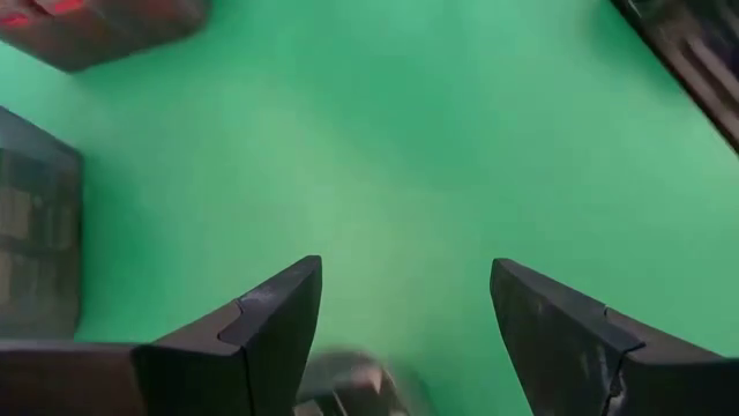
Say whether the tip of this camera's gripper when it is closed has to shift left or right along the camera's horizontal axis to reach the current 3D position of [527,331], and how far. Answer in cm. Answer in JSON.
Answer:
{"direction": "right", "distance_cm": 2.4}

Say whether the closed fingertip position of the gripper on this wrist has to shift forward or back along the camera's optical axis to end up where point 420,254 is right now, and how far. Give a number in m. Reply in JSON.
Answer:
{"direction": "forward", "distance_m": 0.112}

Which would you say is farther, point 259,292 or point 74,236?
point 74,236

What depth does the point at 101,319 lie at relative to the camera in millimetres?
268

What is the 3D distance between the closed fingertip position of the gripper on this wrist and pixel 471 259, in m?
0.114

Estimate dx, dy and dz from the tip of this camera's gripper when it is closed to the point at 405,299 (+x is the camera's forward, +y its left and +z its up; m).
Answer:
(0.106, -0.009, -0.031)

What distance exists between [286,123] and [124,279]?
0.166m

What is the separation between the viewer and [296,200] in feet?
0.836

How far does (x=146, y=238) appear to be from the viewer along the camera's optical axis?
0.280 metres

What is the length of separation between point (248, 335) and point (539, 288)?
0.199 ft

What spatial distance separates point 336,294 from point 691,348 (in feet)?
0.611

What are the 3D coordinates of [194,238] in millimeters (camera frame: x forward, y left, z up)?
(268, 128, -19)

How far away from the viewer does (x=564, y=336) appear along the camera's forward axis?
69mm

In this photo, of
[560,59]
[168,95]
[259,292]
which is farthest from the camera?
[168,95]

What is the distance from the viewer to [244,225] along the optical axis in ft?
0.852

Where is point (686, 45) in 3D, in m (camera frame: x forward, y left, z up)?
(0.216, -0.183, 0.097)

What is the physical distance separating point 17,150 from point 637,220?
1.350ft

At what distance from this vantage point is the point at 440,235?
222 millimetres

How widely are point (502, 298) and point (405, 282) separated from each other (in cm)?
12.5

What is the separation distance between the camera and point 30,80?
0.382m

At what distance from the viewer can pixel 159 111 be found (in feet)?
1.042

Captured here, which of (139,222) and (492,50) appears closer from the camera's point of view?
(492,50)

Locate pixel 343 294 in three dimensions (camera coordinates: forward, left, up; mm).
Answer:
(226, 18, -50)

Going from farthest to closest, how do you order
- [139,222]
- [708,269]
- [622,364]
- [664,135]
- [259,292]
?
[139,222], [664,135], [708,269], [259,292], [622,364]

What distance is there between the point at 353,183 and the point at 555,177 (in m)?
0.123

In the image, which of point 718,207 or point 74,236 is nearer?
point 718,207

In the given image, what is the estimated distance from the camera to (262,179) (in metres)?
0.268
